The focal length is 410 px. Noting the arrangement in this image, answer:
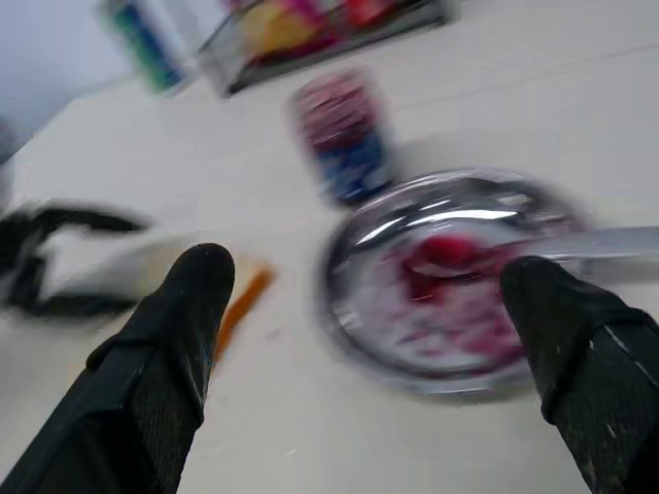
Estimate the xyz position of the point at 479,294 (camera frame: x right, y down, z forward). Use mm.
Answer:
(81, 25, 213)

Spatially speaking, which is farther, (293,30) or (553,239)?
(293,30)

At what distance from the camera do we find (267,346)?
24.1cm

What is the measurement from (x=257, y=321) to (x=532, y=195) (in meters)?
0.175

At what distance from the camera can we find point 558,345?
76 mm

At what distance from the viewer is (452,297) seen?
21.8cm

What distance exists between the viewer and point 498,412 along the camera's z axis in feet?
0.564

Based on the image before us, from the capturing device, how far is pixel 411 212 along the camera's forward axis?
0.853 feet

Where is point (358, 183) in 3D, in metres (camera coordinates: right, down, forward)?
(0.023, -0.043, 0.278)

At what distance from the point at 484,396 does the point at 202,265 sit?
0.480 feet

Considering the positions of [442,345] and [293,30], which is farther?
[293,30]

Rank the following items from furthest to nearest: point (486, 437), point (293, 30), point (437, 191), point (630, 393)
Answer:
point (293, 30)
point (437, 191)
point (486, 437)
point (630, 393)

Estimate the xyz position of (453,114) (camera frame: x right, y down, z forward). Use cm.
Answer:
(10.7, -10.9, 33.7)

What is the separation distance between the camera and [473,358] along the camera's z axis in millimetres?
185

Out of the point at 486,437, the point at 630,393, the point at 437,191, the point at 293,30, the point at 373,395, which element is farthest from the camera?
the point at 293,30

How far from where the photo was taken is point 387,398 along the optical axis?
195 millimetres

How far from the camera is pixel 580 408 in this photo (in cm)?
7.2

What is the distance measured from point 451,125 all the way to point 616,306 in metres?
0.283

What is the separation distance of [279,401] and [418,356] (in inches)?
3.03

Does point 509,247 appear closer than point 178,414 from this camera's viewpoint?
No

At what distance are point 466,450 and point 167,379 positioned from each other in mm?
143

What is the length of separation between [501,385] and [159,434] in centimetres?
15.8

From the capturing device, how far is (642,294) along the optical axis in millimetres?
183
